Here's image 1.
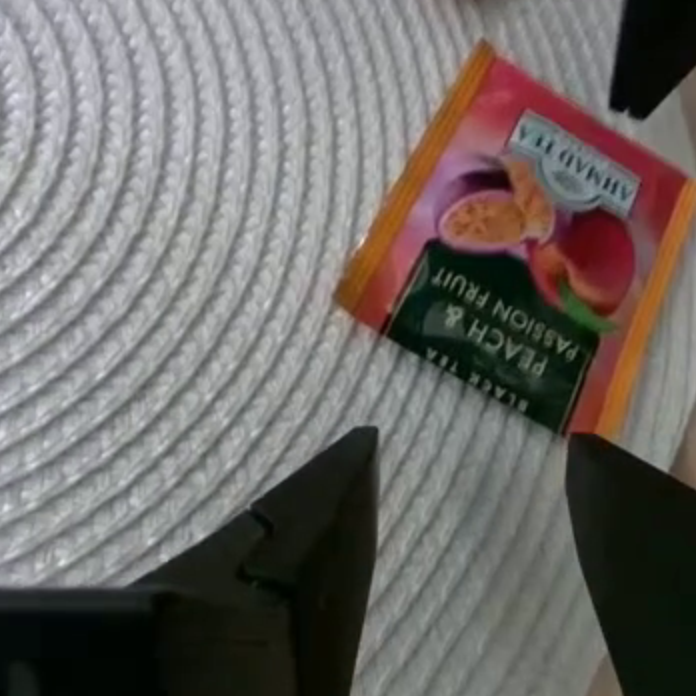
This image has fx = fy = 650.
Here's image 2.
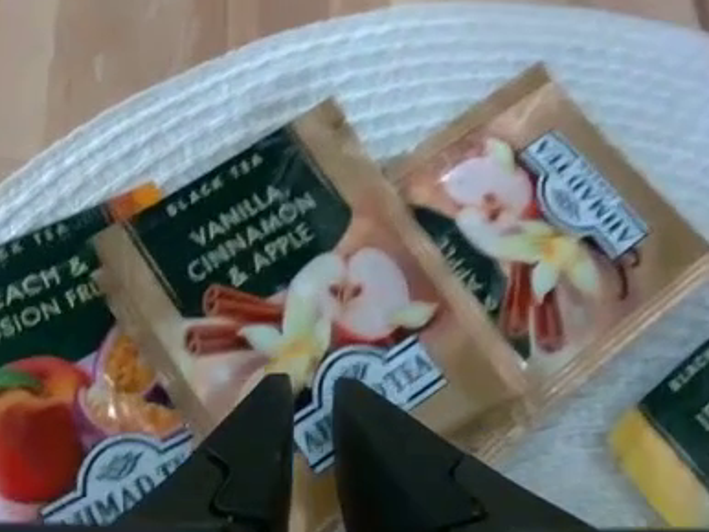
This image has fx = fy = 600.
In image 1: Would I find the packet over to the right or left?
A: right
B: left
A
